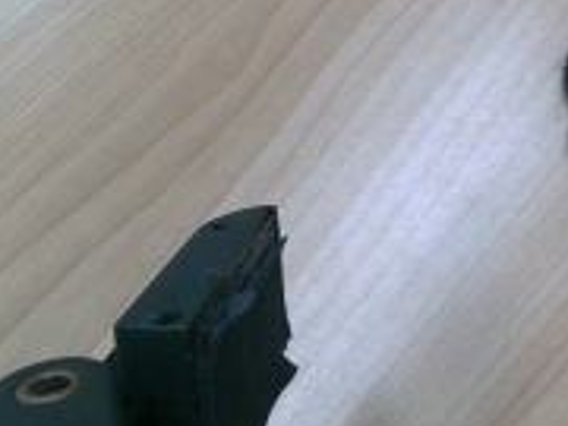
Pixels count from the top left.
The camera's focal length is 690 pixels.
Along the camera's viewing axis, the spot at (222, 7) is 8.2 inches out.
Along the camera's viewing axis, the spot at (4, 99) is 8.2 inches out.
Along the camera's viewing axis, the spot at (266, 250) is 4.0 inches out.
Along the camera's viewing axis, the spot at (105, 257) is 7.2 inches out.
